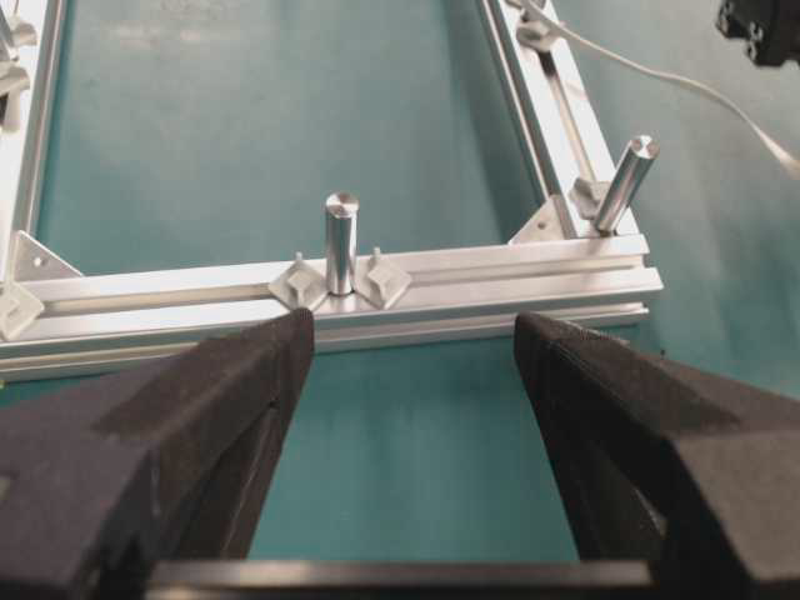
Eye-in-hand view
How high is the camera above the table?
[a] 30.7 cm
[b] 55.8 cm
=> [a] 30.7 cm
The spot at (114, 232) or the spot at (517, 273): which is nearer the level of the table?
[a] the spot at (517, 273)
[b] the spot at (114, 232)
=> [b] the spot at (114, 232)
